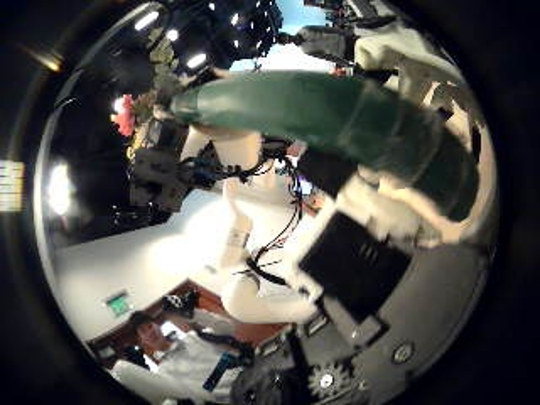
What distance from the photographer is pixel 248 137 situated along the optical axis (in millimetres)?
115

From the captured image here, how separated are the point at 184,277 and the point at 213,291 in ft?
1.402

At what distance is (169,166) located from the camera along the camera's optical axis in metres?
0.115

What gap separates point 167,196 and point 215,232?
7.170 ft

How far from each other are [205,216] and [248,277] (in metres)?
2.301

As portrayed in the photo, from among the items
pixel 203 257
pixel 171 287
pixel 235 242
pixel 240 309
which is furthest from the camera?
pixel 203 257

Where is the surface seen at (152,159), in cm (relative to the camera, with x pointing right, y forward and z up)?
(-11.8, 10.1, 4.2)

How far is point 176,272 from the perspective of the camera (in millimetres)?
1319

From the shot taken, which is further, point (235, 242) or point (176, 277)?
point (176, 277)

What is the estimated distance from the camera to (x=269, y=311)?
26.7 cm

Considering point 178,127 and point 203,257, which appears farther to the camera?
point 203,257

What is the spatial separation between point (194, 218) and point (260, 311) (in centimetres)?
245.7

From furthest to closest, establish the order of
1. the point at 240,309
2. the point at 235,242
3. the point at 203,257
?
the point at 203,257 > the point at 235,242 > the point at 240,309

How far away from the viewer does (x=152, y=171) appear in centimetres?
10.6

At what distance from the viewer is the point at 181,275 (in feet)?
4.266

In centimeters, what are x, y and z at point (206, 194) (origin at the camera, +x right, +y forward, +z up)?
(-141.0, 285.9, 10.7)

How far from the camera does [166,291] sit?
3.290 feet

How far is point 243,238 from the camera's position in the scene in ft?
1.201

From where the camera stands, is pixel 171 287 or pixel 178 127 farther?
pixel 171 287

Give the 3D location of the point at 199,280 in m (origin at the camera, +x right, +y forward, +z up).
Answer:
(-0.841, 1.330, -1.040)

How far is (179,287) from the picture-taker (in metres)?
1.056

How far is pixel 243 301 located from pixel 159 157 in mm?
355

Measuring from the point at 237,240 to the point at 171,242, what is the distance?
7.047 feet
